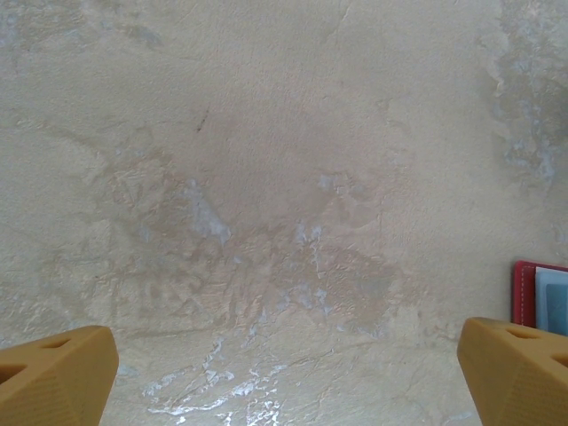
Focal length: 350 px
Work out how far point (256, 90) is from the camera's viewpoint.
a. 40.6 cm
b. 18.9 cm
b
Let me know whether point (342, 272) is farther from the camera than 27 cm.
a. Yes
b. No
b
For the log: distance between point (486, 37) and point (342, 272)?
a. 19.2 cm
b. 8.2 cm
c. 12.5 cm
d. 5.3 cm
a
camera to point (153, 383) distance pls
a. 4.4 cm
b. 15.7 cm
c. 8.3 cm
b
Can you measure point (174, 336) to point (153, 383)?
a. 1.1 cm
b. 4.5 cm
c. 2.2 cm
c
